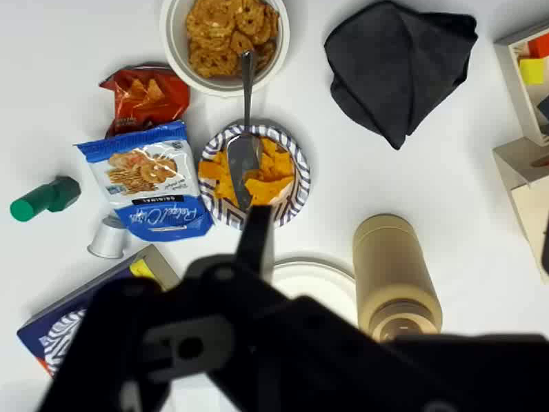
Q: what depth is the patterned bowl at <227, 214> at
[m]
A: ~0.683m
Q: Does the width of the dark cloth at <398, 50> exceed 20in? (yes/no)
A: No
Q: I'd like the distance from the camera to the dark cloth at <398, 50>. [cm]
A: ~61.7cm
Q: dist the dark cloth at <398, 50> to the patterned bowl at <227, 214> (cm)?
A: ~30.9cm
